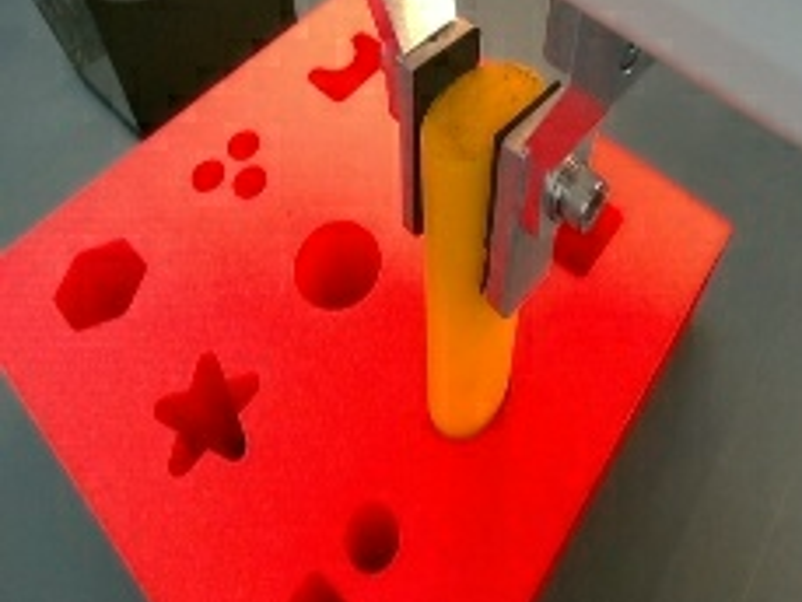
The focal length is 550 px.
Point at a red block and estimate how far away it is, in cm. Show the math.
Pixel: (239, 411)
Endpoints: (38, 225), (566, 537)
Size in the image = sqrt((566 - 38)**2 + (537 - 225)**2) = 613 px
Physical size ~ 23.3 cm
Depth = focal length * physical size / size in the image = 550 * 23.3 / 613 = 20.9 cm
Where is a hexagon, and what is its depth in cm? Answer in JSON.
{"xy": [99, 281], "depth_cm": 23.3}
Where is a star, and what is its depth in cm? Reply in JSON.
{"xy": [204, 418], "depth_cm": 20.8}
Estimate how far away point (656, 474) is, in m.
0.236
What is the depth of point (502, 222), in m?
0.122
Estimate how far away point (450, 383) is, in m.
0.172
